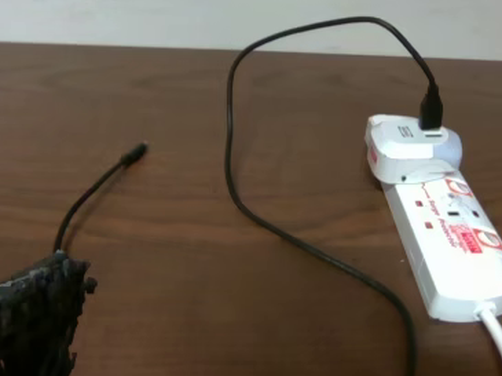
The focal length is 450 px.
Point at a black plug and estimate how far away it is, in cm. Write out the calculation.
Pixel: (432, 106)
Endpoints: (431, 84), (431, 128)
Size in pixels = 128 - 84 = 44 px
True size ~ 3.5 cm
Distance from the camera = focal length * true size / size in pixels = 450 * 3.5 / 44 = 35.8 cm
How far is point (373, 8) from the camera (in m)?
0.583
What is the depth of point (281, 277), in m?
0.292
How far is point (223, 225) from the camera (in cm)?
33.0
